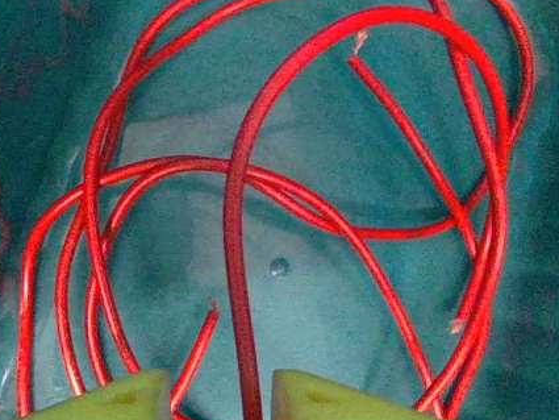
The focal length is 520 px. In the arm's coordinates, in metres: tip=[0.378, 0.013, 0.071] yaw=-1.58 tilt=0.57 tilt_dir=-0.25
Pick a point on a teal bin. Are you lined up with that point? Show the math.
Teal bin: at (343, 306)
Spot straight below the gripper: (193, 346)
Gap right in the picture ≈ 0.046 m
Gap up in the picture ≈ 0.009 m
Picture right, in the arm's axes = (cos(yaw), sin(yaw)) = (cos(-1.58), sin(-1.58)) = (-0.009, -1.000)
Picture up, in the arm's axes = (-sin(yaw), cos(yaw)) = (1.000, -0.009)
Move = gap right × picture right + gap up × picture up = 0.046 × (-0.009, -1.000) + 0.009 × (1.000, -0.009) = (0.009, -0.046) m
Goal = tip + move = (0.378, 0.013) + (0.009, -0.046) = (0.387, -0.033) m
Distance to move = √(0.009² + (-0.046)²) = 0.047 m
Lined up (within 0.02 m)? 0.047 ≥ 0.02, so no
